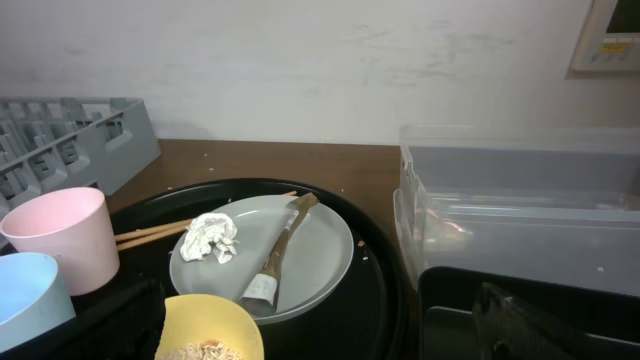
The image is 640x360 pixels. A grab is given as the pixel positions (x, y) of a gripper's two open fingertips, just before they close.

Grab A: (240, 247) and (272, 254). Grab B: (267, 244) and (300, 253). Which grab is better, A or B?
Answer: B

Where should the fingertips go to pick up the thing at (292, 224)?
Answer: [[266, 250], [295, 256]]

